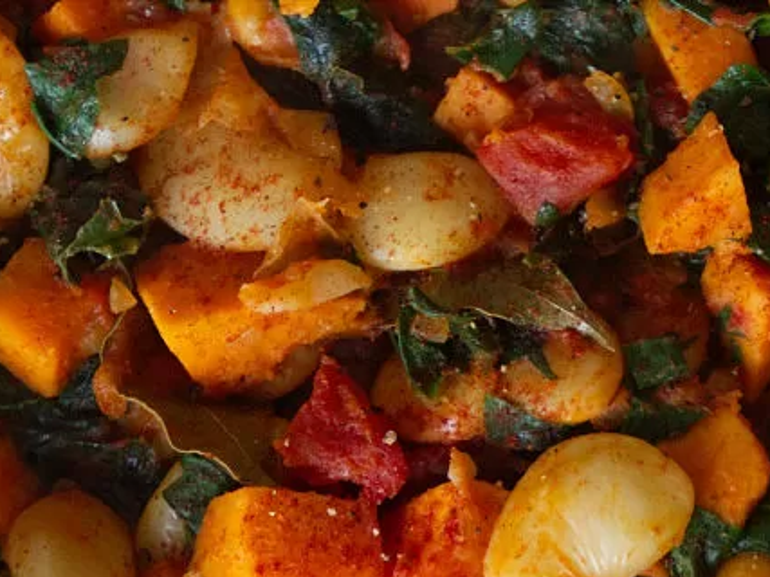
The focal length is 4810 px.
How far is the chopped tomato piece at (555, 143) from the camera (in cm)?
61.7
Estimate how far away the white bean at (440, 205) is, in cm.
61.5
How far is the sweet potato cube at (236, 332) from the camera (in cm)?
61.5
